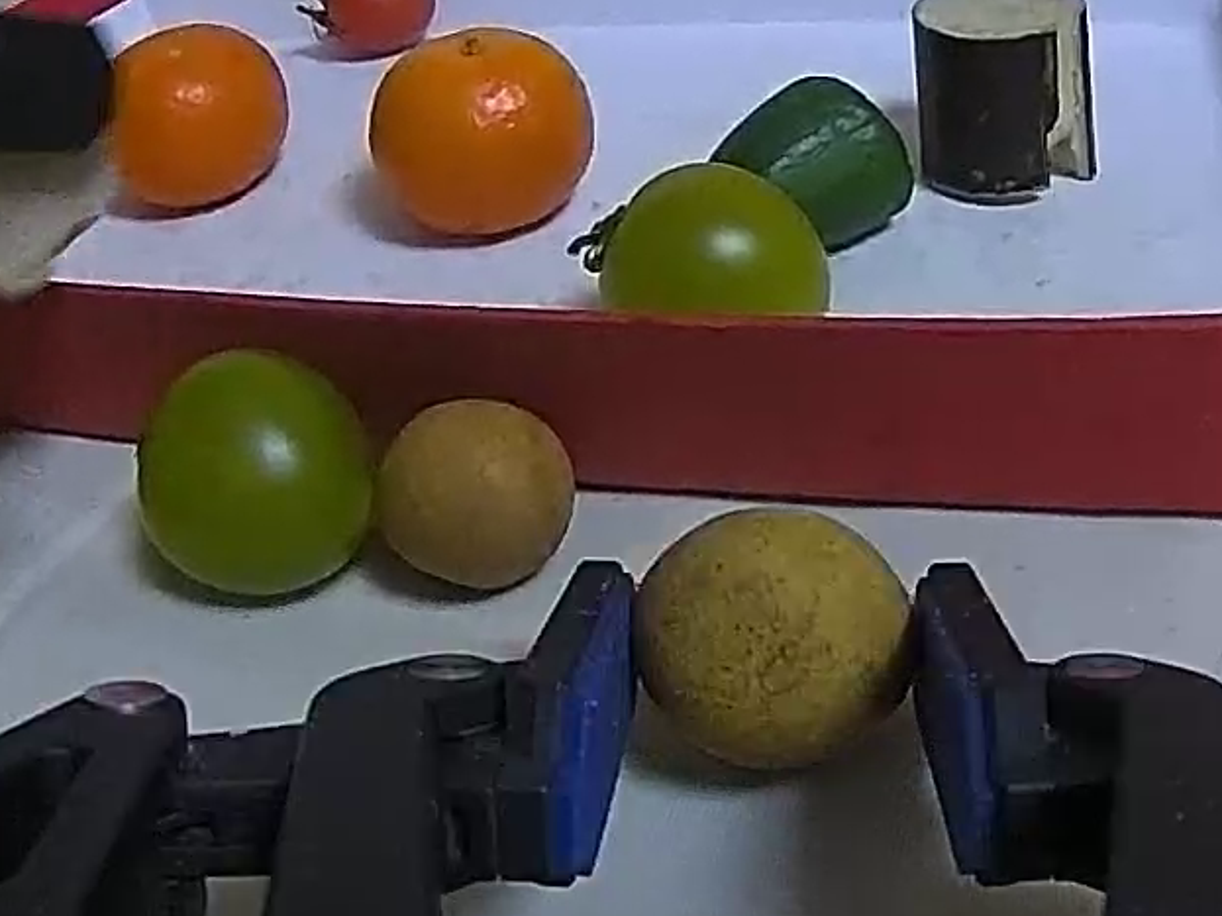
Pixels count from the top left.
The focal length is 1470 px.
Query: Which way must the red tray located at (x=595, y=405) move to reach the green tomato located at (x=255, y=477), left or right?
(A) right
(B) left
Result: B
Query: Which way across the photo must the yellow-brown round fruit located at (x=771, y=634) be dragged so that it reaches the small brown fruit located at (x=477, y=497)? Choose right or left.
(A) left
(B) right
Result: A
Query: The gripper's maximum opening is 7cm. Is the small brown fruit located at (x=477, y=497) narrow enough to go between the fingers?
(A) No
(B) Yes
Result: B
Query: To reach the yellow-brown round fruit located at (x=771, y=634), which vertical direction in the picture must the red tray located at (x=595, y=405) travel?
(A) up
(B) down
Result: B
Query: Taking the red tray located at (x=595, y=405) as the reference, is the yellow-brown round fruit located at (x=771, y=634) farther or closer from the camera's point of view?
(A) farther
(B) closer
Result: B
